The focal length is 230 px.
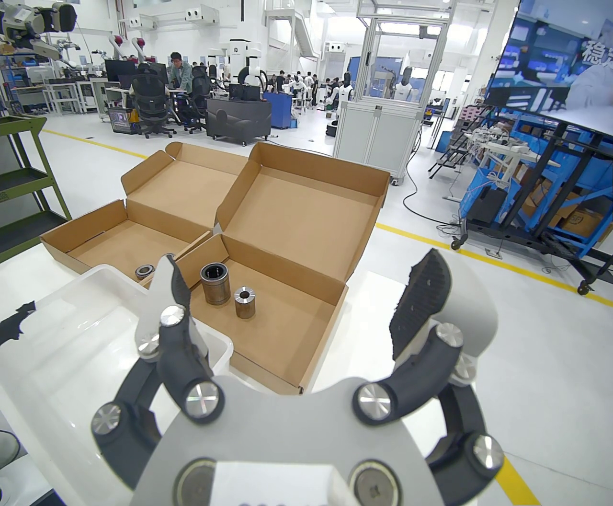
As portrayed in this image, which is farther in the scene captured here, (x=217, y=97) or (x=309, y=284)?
(x=217, y=97)

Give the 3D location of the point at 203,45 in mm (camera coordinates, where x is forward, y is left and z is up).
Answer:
(5251, 2339, 4749)

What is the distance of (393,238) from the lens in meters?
1.977

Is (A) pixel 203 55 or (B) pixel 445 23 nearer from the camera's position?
(B) pixel 445 23

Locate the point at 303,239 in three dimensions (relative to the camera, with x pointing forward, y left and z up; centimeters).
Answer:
(48.9, -0.5, 0.6)

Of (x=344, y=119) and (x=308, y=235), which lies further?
(x=344, y=119)

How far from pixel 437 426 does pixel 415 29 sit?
3323 mm

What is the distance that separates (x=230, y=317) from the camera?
0.436 metres

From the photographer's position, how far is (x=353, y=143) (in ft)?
7.904

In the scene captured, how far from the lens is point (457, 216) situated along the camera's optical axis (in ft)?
7.919

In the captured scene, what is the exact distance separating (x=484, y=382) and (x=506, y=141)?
2.623 m

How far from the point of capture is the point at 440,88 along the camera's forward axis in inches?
190.70

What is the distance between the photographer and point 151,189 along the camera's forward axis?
0.640 meters

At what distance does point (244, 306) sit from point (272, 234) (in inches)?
6.63

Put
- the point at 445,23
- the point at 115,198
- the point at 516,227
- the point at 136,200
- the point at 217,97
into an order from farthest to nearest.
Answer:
1. the point at 217,97
2. the point at 516,227
3. the point at 445,23
4. the point at 115,198
5. the point at 136,200

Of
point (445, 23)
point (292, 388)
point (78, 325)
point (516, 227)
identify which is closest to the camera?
point (292, 388)

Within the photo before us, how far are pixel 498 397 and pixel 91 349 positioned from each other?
162.7 centimetres

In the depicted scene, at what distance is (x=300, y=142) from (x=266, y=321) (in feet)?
11.804

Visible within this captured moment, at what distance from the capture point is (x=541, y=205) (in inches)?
99.23

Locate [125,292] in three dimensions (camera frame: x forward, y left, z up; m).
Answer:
(0.395, 0.311, -0.089)

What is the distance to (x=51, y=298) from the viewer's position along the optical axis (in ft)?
1.071

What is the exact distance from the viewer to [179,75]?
11.112ft

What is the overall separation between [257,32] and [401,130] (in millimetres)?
5133
